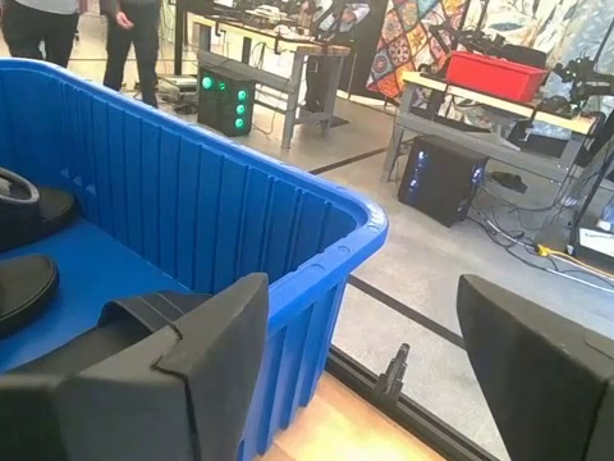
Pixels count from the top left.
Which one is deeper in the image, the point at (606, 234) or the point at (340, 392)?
point at (606, 234)
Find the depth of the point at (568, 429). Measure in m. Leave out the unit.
0.06
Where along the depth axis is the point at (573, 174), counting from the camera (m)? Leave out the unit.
2.59
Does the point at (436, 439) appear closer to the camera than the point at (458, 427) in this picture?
Yep
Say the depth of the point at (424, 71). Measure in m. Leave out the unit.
3.00
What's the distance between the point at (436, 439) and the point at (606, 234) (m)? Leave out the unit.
3.07
